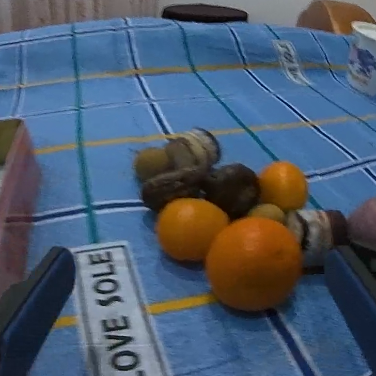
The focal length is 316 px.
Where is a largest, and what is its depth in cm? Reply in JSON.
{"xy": [253, 262], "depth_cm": 13.0}
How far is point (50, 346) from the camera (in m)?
0.120
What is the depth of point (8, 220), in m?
0.143
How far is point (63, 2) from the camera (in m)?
1.315
